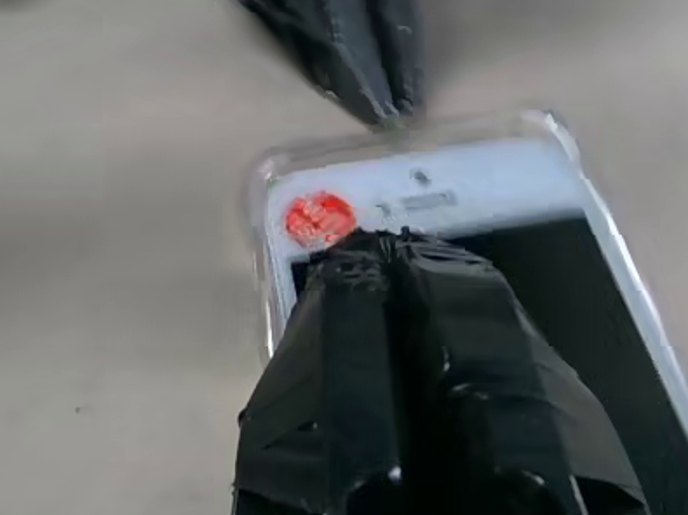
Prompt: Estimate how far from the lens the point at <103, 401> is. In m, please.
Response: ~0.104 metres.

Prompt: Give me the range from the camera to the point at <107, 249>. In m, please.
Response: ~0.112 metres.

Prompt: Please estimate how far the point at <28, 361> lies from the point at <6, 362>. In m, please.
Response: ~0.003 metres.

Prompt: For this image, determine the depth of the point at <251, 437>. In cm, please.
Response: ~6.5 centimetres.

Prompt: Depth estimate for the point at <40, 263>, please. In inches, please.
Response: ~4.3 inches.

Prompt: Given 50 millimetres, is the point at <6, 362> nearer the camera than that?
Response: No.

